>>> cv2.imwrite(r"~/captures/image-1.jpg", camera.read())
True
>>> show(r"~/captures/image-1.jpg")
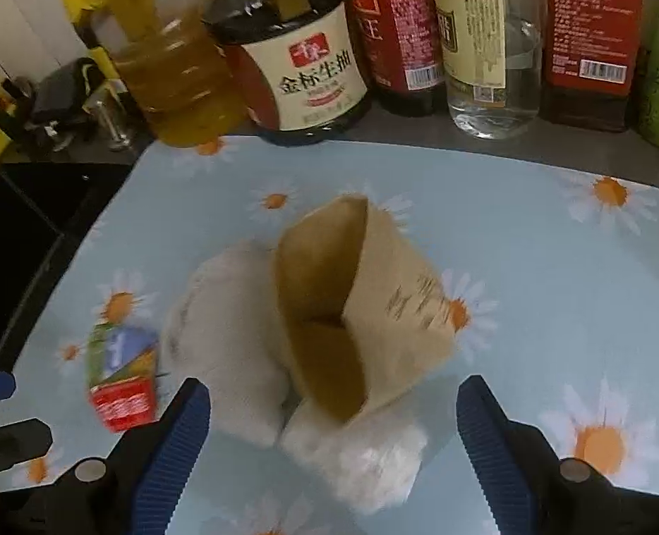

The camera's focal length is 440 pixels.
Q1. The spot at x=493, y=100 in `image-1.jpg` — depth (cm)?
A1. 23.5 cm

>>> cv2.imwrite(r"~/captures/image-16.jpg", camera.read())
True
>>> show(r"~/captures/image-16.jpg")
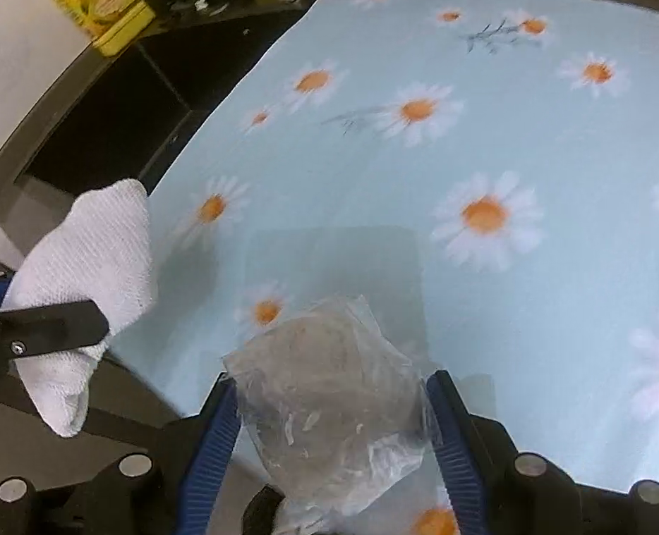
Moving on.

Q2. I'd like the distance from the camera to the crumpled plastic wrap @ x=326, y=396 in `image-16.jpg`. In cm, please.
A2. 10.1 cm

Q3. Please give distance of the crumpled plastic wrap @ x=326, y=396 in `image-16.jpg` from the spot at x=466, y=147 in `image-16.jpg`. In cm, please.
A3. 19.3 cm

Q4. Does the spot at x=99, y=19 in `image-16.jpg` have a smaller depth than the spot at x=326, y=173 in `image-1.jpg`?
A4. nope

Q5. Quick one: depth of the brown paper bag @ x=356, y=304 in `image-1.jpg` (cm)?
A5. 15.0 cm

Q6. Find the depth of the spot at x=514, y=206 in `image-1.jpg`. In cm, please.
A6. 23.9 cm

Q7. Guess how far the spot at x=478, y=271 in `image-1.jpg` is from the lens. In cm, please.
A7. 22.4 cm

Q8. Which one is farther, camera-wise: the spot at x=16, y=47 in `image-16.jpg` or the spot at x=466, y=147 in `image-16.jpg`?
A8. the spot at x=16, y=47 in `image-16.jpg`

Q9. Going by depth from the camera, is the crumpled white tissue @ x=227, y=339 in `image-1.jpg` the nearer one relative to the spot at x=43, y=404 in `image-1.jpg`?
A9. yep

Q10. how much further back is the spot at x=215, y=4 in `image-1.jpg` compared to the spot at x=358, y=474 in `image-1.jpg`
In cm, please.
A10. 10.4 cm

